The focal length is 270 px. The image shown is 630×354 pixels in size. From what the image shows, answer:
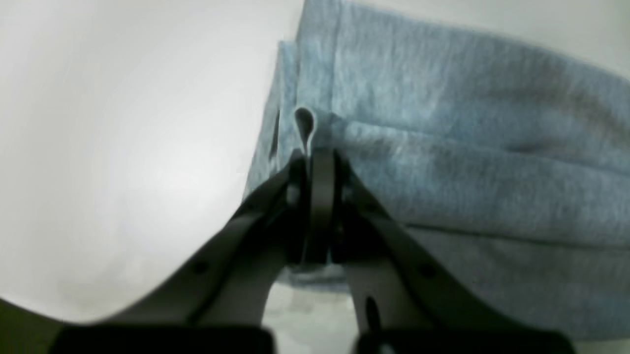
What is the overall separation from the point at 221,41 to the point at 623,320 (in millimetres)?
301

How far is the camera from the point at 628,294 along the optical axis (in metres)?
0.160

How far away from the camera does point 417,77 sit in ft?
0.510

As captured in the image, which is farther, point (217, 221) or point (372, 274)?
point (217, 221)

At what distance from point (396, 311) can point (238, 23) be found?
0.573 feet

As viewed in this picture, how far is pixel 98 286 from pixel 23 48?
6.62 inches

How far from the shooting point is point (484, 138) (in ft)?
0.517

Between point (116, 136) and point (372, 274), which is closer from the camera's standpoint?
point (372, 274)

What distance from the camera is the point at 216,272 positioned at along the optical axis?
0.200ft

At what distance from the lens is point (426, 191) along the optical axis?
5.85 inches

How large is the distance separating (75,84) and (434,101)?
0.749 feet

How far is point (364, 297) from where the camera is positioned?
8.4 centimetres

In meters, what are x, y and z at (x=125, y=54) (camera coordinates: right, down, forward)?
(-0.124, -0.080, 0.168)

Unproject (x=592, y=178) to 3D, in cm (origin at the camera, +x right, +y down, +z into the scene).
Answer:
(16.2, -0.1, 15.7)

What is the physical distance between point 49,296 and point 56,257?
0.104 ft

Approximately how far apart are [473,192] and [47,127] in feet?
0.899

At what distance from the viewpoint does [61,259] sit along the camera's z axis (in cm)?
18.6

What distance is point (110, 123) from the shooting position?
173mm

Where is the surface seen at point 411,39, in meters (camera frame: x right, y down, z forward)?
(0.053, -0.082, 0.155)

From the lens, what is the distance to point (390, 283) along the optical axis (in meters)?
0.066

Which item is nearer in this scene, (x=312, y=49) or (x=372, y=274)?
(x=372, y=274)
